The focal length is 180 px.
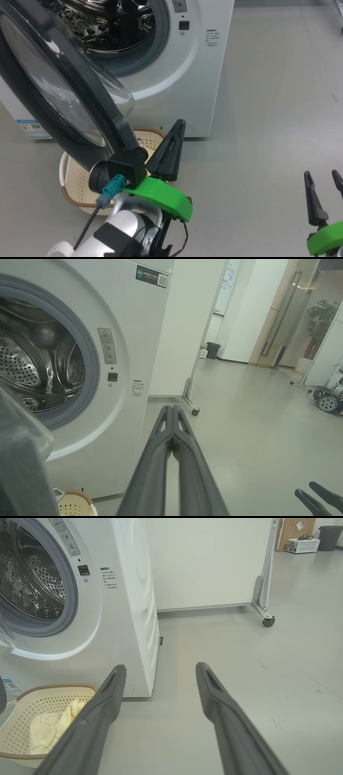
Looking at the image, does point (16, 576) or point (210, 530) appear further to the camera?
point (210, 530)

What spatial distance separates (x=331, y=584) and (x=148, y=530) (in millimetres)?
1473

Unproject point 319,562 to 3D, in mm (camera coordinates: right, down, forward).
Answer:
(1597, -908, 1940)

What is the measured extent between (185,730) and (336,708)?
1.592 ft

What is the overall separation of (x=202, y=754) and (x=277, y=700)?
320 mm

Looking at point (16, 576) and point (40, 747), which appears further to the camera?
point (16, 576)

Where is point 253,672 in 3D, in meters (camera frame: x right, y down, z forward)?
(0.328, 0.104, 0.732)

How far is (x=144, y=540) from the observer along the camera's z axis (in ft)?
1.962

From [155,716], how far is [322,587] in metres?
1.594

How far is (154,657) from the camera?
0.731 meters

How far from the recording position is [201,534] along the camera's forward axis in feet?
2.882

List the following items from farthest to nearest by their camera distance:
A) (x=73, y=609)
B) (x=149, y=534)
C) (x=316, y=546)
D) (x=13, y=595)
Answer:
1. (x=316, y=546)
2. (x=149, y=534)
3. (x=13, y=595)
4. (x=73, y=609)

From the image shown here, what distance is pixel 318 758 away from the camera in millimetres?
465

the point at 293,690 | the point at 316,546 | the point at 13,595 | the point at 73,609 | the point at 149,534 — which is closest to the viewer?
the point at 73,609

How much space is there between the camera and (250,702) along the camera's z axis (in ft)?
2.033

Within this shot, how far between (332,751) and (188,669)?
495 mm

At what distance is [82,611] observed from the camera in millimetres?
446

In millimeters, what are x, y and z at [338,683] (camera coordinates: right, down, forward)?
(602, 132, 654)

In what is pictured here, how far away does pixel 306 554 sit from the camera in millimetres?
2299

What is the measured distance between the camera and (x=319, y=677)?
0.684 metres

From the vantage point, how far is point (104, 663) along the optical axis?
53.2 centimetres

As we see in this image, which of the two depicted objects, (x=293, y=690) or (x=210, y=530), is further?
(x=210, y=530)

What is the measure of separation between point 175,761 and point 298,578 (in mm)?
1773
